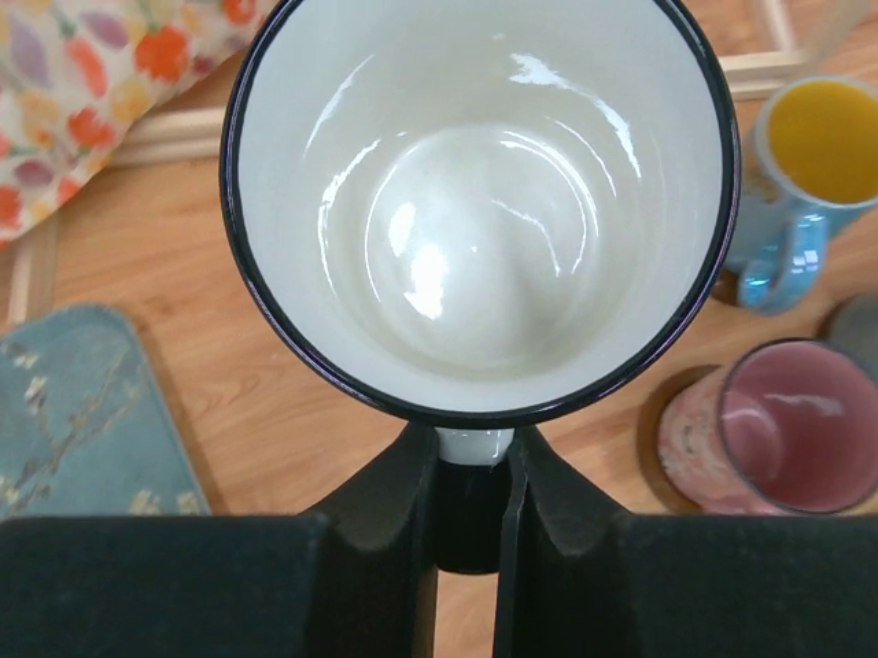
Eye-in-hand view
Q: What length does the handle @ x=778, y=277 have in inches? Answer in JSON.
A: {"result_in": 2.7}
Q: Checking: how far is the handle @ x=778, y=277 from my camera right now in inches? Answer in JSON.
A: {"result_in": 13.4}
